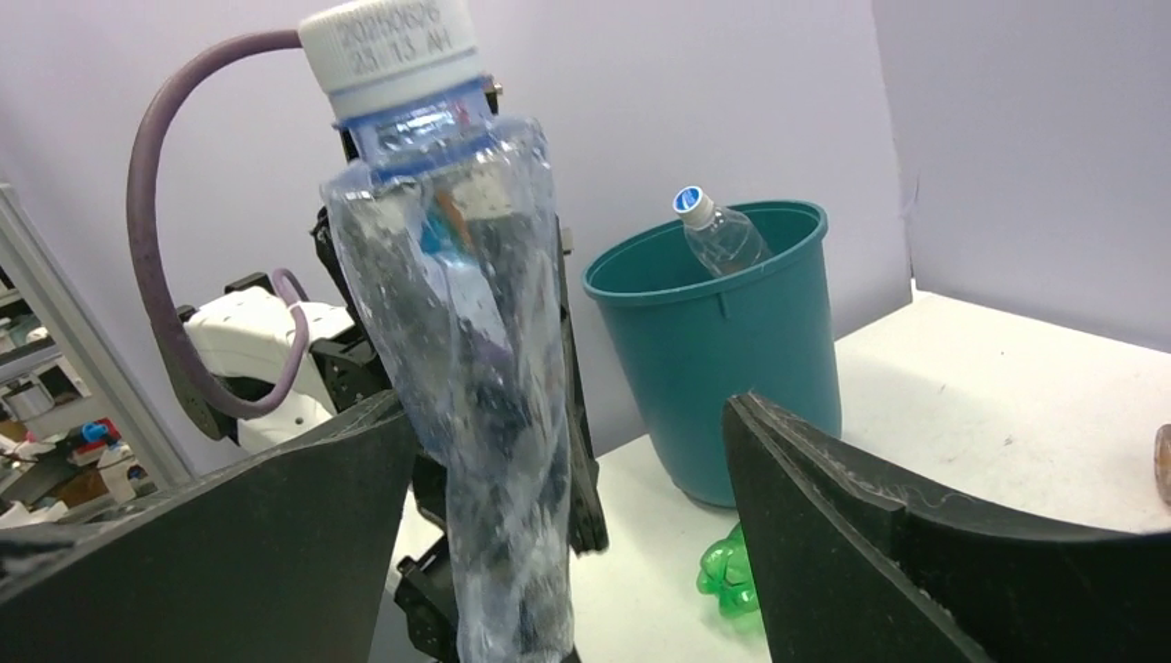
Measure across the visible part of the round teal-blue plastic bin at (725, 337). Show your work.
True span ≈ 20.1 cm
Edges: (632, 393), (829, 307)
Span in pixels = √((829 − 632)² + (393 − 307)²) = 215 px
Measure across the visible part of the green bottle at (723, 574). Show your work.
True span ≈ 6.1 cm
Edges: (716, 541), (733, 617)
Span in pixels = √((733 − 716)² + (617 − 541)²) = 78 px
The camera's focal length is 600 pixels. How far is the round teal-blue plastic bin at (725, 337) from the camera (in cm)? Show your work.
Depth = focal length × true span / span in pixels = 600 × 20.1 / 215 = 56.1 cm
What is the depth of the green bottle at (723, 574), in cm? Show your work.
Depth = focal length × true span / span in pixels = 600 × 6.1 / 78 = 46.9 cm
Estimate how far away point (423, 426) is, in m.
0.134
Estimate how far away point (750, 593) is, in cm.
48.3
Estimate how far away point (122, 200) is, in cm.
60.2
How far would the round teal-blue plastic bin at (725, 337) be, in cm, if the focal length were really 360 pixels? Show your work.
Depth = focal length × true span / span in pixels = 360 × 20.1 / 215 = 33.7 cm
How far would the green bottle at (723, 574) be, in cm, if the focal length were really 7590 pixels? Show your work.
Depth = focal length × true span / span in pixels = 7590 × 6.1 / 78 = 593.6 cm
